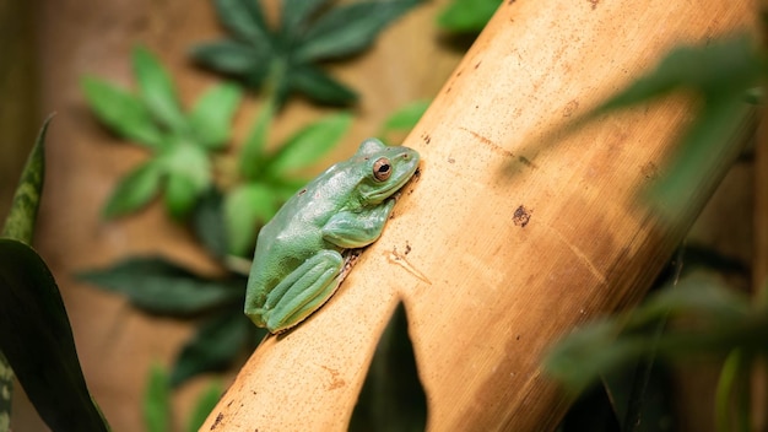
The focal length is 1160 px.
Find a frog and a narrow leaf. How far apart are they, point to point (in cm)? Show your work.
Frog: pixel (324, 235), depth ≈ 33.3 cm
Narrow leaf: pixel (165, 286), depth ≈ 54.9 cm
Offset in the image plane ≈ 9.1 cm
Depth offset = 54.9 - 33.3 = 21.6 cm
Distance = √(offset in the image plane² + depth offset²) = √(9.1² + 21.6²) = 23.4 cm
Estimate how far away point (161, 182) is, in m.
0.55
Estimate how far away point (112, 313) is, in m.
0.57
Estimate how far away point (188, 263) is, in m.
0.56
